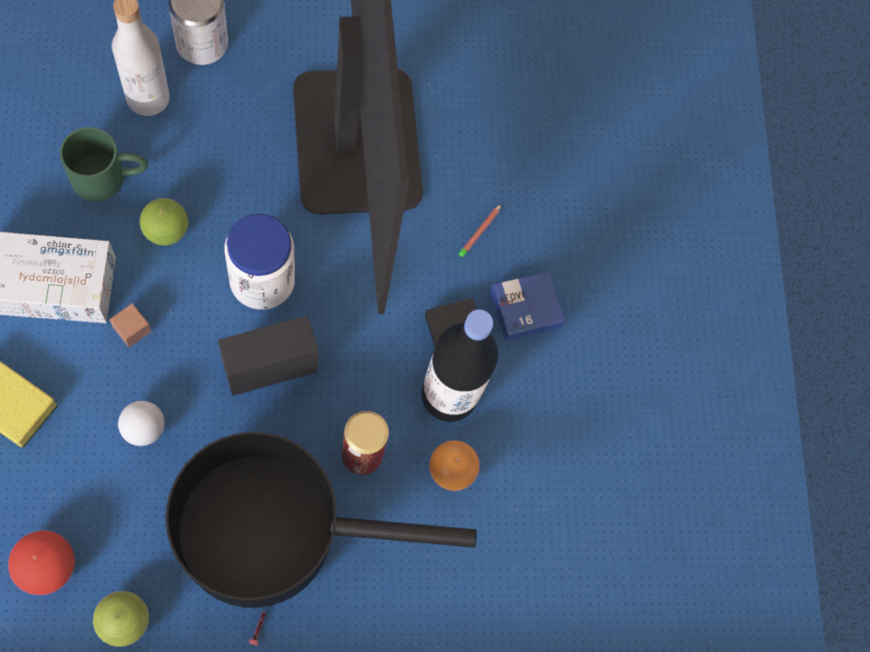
**Question:** Depth comparison between the can at (364, 442) and the pencil at (479, 231): which is farther? Reply in plain English.
**Answer:** Of the pair the can at (364, 442) and the pencil at (479, 231), the one farther out is the pencil.

**Question:** Tell me the distance from the viewpoint to the box at (269, 355). (in feet) No need to be exact. Reply in plain English.
**Answer:** Along the camera's viewing axis, the box at (269, 355) is 5 ft out.

**Question:** Can you tell how far the pot at (266, 520) is from the camera, in feet? No need to be exact. Reply in plain English.
**Answer:** The camera is separated from the pot at (266, 520) by 5 ft.

**Question:** Is the spot at pixel (603, 4) nearer to the camera than the spot at pixel (380, 273), or the other way round? Reply in plain English.
**Answer:** Weighing the spot at pixel (380, 273) against the spot at pixel (603, 4) for camera distance, the nearer is the spot at pixel (380, 273).

**Question:** Report the depth value at the spot at pixel (398, 196). (in feet) No need to be exact. Reply in plain English.
**Answer:** The depth at the spot at pixel (398, 196) is 4 ft.

